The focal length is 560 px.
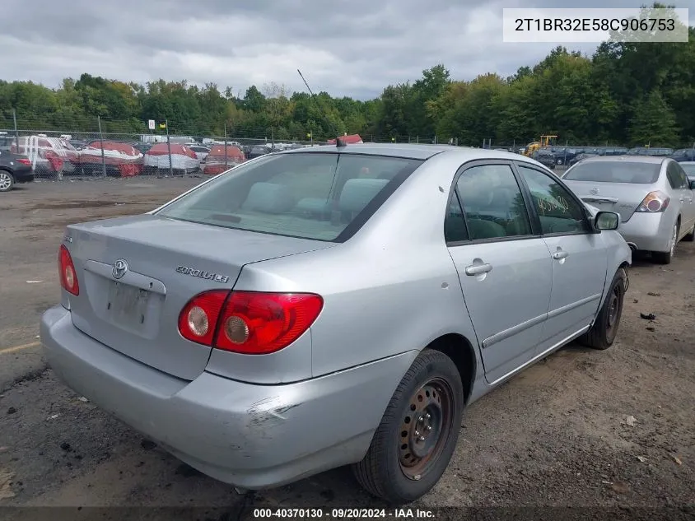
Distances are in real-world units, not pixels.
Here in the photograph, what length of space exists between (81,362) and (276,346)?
1.05m

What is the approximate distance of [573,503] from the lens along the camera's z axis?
2.63 metres

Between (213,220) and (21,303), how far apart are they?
3.76 meters

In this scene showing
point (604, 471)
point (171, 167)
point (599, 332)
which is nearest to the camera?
point (604, 471)

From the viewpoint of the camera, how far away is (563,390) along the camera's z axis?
389 centimetres

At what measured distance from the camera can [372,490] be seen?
2.44m

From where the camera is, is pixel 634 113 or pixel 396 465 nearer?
pixel 396 465

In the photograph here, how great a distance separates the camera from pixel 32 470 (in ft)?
9.10

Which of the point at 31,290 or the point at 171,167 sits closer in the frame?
the point at 31,290

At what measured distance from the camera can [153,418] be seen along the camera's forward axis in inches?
82.8

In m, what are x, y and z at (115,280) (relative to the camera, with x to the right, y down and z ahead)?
(-0.98, 0.08, 2.35)

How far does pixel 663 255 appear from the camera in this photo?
8.11m

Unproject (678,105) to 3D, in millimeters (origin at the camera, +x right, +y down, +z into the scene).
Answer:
(36578, -17130, 61504)

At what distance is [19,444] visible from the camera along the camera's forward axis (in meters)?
3.00

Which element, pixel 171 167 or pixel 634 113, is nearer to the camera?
pixel 171 167

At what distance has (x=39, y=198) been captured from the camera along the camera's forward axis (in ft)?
50.5

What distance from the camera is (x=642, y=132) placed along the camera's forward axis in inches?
2354

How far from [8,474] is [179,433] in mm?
1344

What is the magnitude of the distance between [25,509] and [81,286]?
3.33ft

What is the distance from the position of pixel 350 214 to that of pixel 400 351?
26.5 inches

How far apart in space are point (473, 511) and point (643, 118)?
66799mm

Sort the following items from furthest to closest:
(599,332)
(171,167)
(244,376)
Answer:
(171,167), (599,332), (244,376)

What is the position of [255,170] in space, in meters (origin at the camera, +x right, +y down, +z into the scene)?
(-0.56, -0.55, 3.42)
